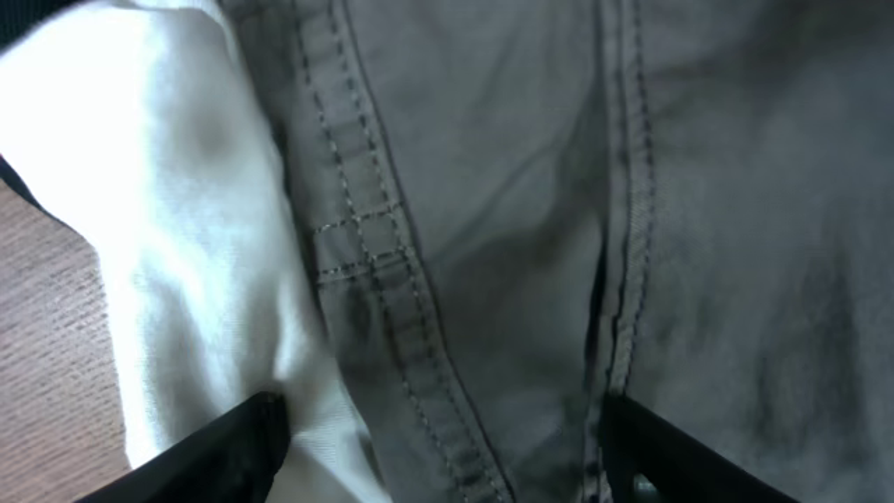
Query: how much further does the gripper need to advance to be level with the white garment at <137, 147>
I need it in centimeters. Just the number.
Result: 2.1
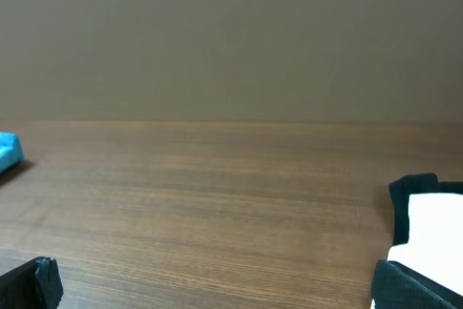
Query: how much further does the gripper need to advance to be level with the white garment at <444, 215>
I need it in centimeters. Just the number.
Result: 18.4
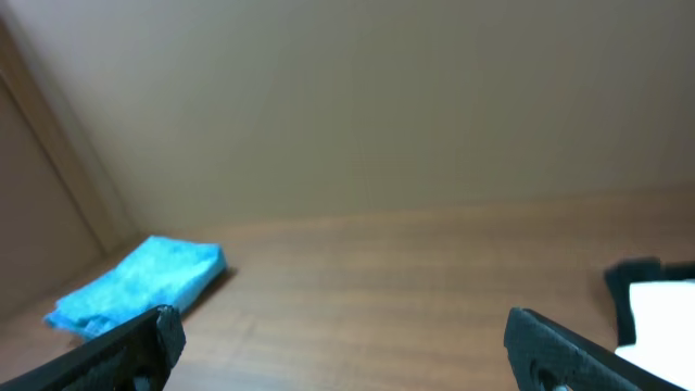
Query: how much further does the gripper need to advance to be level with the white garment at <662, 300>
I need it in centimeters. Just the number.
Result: 16.3
